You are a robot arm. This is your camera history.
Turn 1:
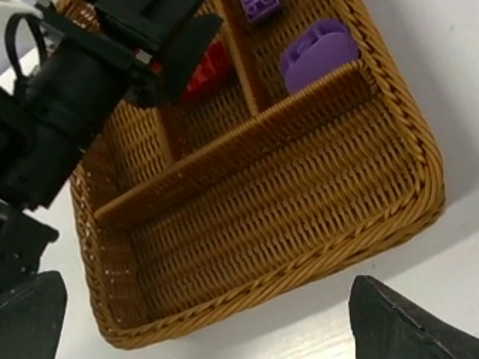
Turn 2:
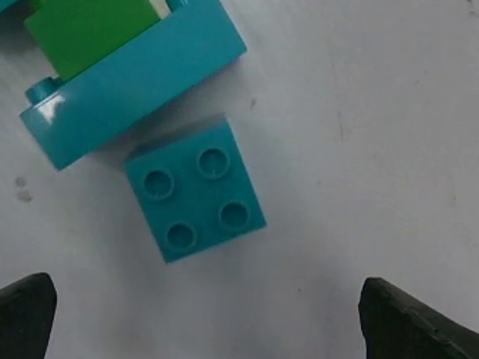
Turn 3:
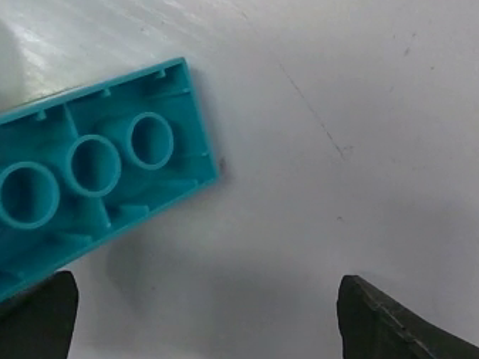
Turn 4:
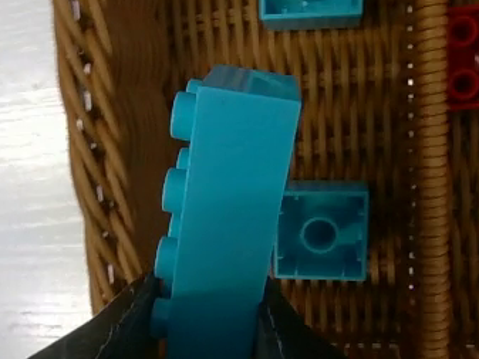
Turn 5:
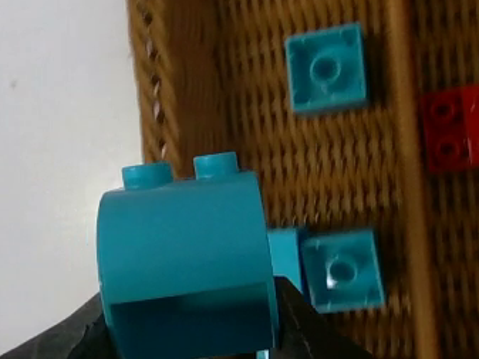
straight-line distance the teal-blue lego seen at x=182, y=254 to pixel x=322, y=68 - 6.1 inches
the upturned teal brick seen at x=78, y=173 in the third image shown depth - 4.7 inches
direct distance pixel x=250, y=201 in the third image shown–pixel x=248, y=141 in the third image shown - 0.7 inches
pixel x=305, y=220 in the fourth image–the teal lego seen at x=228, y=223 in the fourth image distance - 3.3 inches
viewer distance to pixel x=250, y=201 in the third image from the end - 6.1 inches
